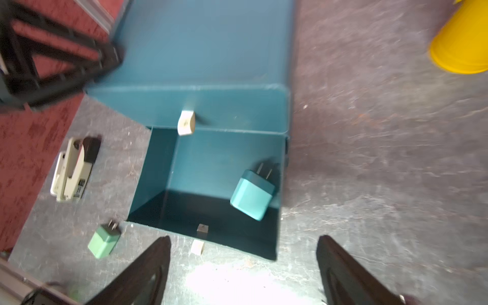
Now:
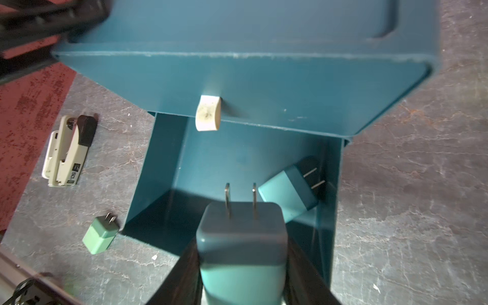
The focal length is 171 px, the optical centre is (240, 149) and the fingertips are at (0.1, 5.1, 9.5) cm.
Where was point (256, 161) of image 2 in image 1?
[233, 162]
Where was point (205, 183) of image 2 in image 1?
[193, 183]
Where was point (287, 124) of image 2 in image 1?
[243, 127]
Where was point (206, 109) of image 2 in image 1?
[184, 119]
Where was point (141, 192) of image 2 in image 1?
[140, 191]
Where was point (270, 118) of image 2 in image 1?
[230, 123]
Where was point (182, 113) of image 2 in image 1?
[171, 125]
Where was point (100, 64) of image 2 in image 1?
[116, 95]
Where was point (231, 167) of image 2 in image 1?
[214, 168]
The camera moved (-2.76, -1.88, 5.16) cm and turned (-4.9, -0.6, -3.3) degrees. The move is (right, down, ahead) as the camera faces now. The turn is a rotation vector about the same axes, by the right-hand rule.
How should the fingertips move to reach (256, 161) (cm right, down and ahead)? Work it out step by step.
Match in image 1: (233, 162)
Lens distortion: small
With the camera's turn undone = (233, 162) rotated by (4.9, 0.6, 3.3) degrees = (234, 147)
Parallax in x = 234 - 256 = -22 px
Pixels from centre = 234 - 240 = -6 px
Depth = (focal length · move right - pixels from centre · move ahead) / parallax = (171 · (-2.76) - (-6) · 5.16) / (-22) = (-471.96 - (-30.96)) / (-22) = -441 / (-22) = 20.0 cm
Right of the camera = (x - centre x) · depth / focal length = (256 - 240) · 20.0 / 171 = 1.9 cm
Down from the camera = (y - centre y) · depth / focal length = (161 - 149) · 20.0 / 171 = 1.4 cm
From the fingertips = (right, down, depth) - fingertips = (1.9, 1.4, 20.0) - (0.1, 5.1, 9.5) = (1.8, -3.7, 10.5) cm
Between the fingers? no
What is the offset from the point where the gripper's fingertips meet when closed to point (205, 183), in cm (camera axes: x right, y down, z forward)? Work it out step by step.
Match in image 1: (193, 183)
Lens distortion: small
With the camera's turn undone = (193, 183) rotated by (4.9, 0.6, 3.3) degrees = (194, 165)
Parallax in y = 165 - 183 = -18 px
Pixels from centre = 165 - 149 = 16 px
Depth = (focal length · move down - pixels from centre · move ahead) / parallax = (171 · (-1.88) - 16 · 5.16) / (-18) = (-321.48 - 82.56) / (-18) = -404.04 / (-18) = 22.4 cm
Right of the camera ≈ -4.7 cm
Down from the camera ≈ 4.2 cm
From the fingertips = (right, down, depth) - fingertips = (-4.7, 4.2, 22.4) - (0.1, 5.1, 9.5) = (-4.8, -0.9, 12.9) cm
Between the fingers? no
